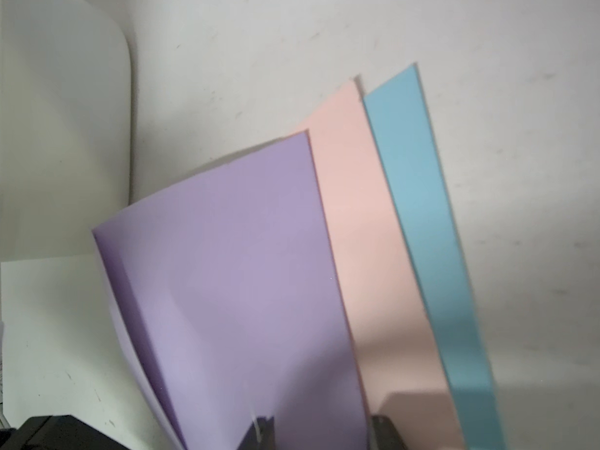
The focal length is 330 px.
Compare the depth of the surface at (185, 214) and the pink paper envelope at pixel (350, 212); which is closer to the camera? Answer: pink paper envelope at pixel (350, 212)
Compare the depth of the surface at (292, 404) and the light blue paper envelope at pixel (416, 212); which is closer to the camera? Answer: light blue paper envelope at pixel (416, 212)
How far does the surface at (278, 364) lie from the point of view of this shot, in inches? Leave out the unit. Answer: 4
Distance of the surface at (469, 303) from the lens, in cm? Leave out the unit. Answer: 8
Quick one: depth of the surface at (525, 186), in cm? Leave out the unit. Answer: 7
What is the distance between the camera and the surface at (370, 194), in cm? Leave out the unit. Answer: 10
